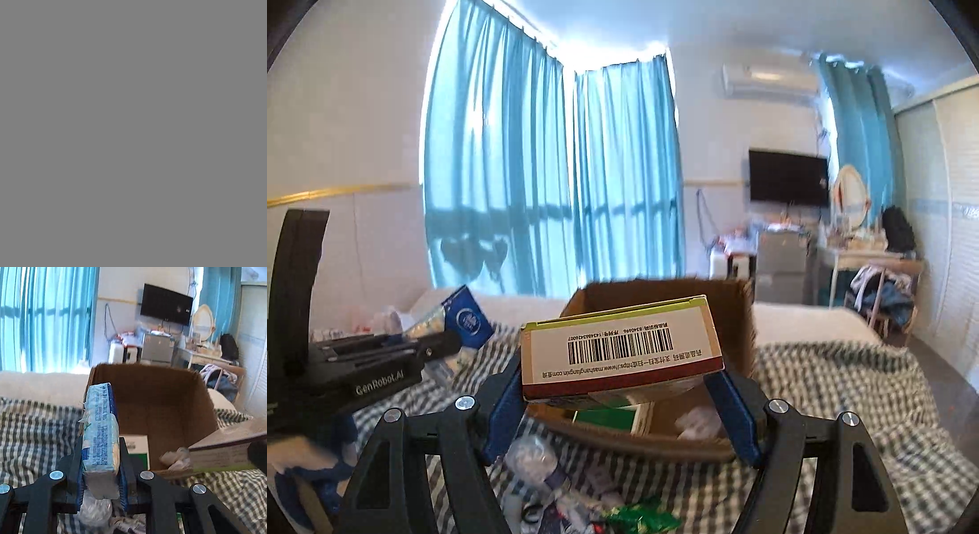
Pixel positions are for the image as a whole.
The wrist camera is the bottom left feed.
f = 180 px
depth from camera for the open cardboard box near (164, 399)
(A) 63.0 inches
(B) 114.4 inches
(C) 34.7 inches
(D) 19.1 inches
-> D
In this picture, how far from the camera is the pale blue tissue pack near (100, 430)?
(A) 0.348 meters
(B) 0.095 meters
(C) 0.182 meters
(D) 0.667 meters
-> B
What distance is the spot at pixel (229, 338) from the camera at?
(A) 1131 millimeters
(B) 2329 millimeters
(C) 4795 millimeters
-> B
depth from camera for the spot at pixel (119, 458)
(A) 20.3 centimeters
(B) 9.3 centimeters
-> B
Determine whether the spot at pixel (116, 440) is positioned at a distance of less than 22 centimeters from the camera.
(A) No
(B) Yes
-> B
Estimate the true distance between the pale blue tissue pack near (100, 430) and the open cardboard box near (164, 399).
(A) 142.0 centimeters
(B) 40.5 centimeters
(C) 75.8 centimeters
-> B
